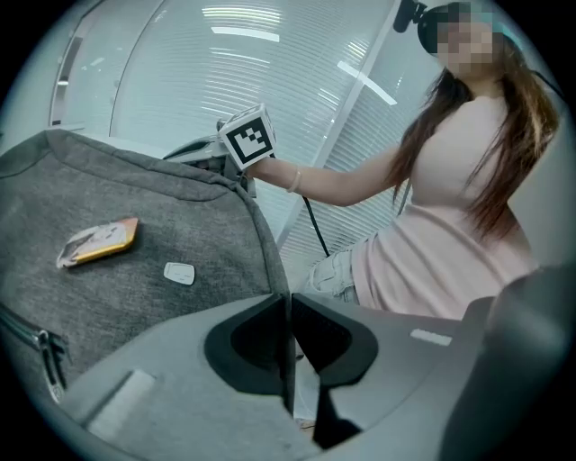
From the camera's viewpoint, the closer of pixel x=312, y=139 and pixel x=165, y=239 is pixel x=165, y=239.
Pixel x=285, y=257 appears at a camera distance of 72.3 cm.
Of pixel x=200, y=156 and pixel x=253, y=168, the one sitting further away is pixel x=253, y=168.
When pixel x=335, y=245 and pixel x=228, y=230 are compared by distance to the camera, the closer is pixel x=228, y=230.
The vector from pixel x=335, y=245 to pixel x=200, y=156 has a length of 68.8 cm.
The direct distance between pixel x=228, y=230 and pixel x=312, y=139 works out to 49.2 cm.
